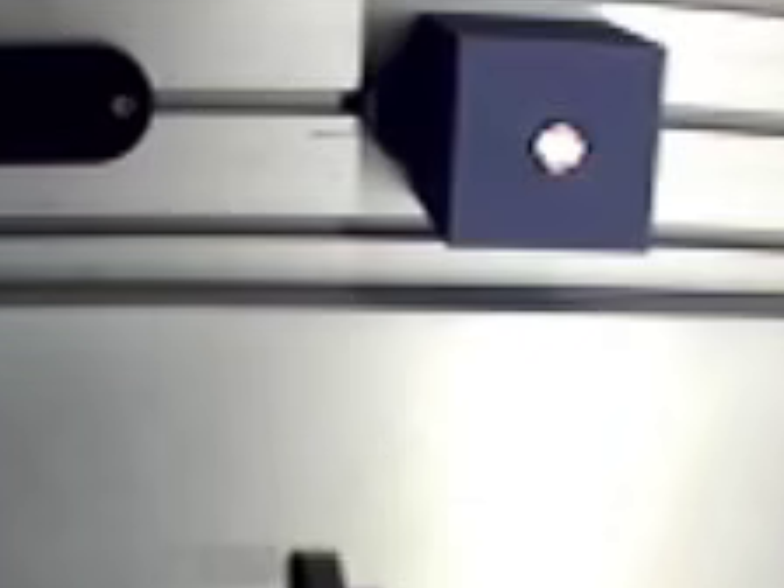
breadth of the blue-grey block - 8 centimeters
